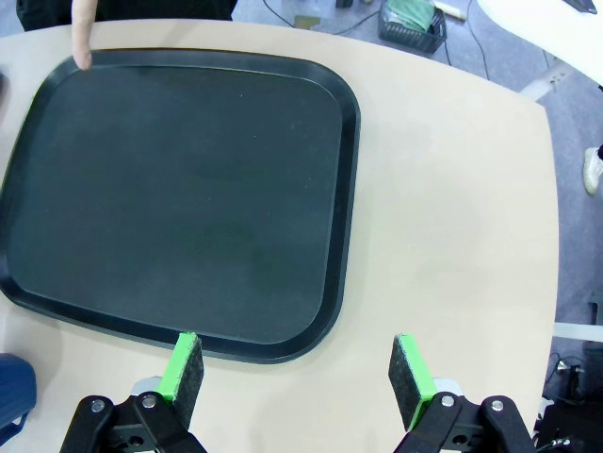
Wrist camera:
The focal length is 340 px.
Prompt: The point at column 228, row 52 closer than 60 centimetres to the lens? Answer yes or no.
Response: Yes.

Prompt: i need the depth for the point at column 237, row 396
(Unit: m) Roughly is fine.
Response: Roughly 0.26 metres.

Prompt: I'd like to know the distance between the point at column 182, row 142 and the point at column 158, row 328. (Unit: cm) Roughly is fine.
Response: Roughly 16 centimetres.

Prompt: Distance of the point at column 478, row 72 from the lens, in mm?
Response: Roughly 1325 millimetres.

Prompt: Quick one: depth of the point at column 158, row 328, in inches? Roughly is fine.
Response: Roughly 10 inches.

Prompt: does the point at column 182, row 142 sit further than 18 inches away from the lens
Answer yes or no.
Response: No.

